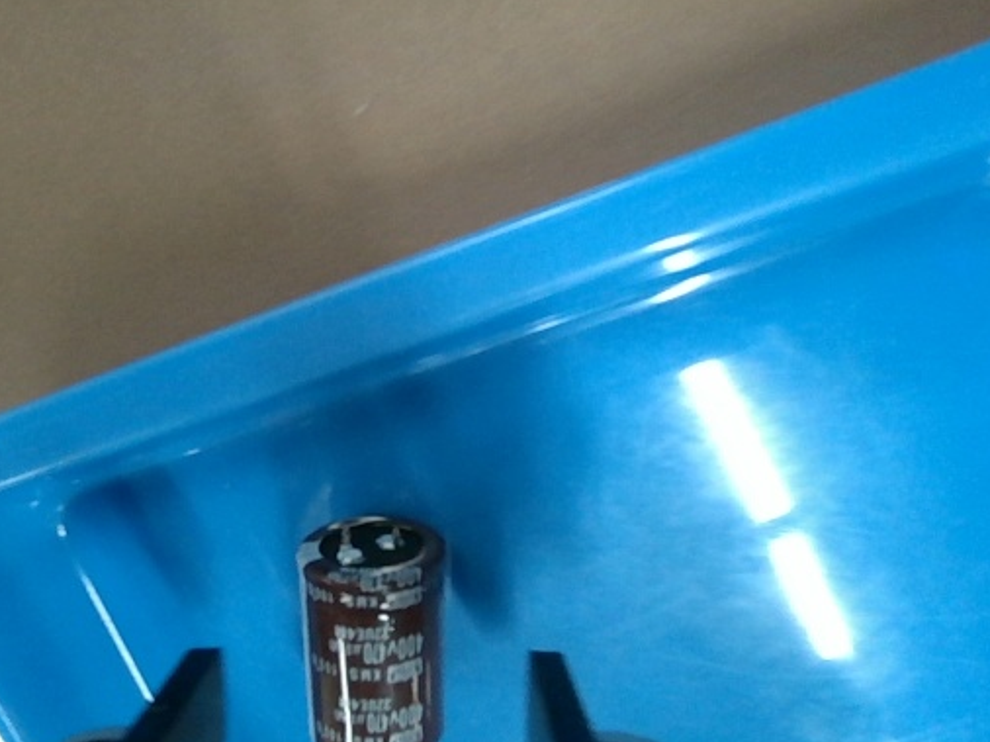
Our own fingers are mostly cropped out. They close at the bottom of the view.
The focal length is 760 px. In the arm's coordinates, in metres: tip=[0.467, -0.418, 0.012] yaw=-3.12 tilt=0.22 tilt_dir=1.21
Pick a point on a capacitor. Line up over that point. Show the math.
Capacitor: at (370, 647)
Where the gripper would land: (373, 712)
Error right in the image ≈ 0.003 m
Error up in the image ≈ 0.025 m
Image right, in the arm's axes = (cos(yaw), sin(yaw)) = (cos(-3.12), sin(-3.12)) = (-1.000, -0.022)
Image up, in the arm's axes = (-sin(yaw), cos(yaw)) = (0.022, -1.000)
Move = error right × image right + error up × image up = 0.003 × (-1.000, -0.022) + 0.025 × (0.022, -1.000) = (-0.002, -0.025) m
Goal = tip + move = (0.467, -0.418) + (-0.002, -0.025) = (0.465, -0.443) m
Distance to move = √((-0.002)² + (-0.025)²) = 0.025 m
Lined up before the move (within 0.02 m)? 0.025 ≥ 0.02, so no
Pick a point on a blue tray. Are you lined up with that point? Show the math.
Blue tray: at (805, 437)
Where the gripper would land: (373, 712)
Error right in the image ≈ 0.089 m
Error up in the image ≈ 0.059 m
Image right, in the arm's axes = (cos(yaw), sin(yaw)) = (cos(-3.12), sin(-3.12)) = (-1.000, -0.022)
Image up, in the arm's axes = (-sin(yaw), cos(yaw)) = (0.022, -1.000)
Move = error right × image right + error up × image up = 0.089 × (-1.000, -0.022) + 0.059 × (0.022, -1.000) = (-0.088, -0.061) m
Goal = tip + move = (0.467, -0.418) + (-0.088, -0.061) = (0.379, -0.479) m
Distance to move = √((-0.088)² + (-0.061)²) = 0.107 m
Lined up (within 0.02 m)? 0.107 ≥ 0.02, so no
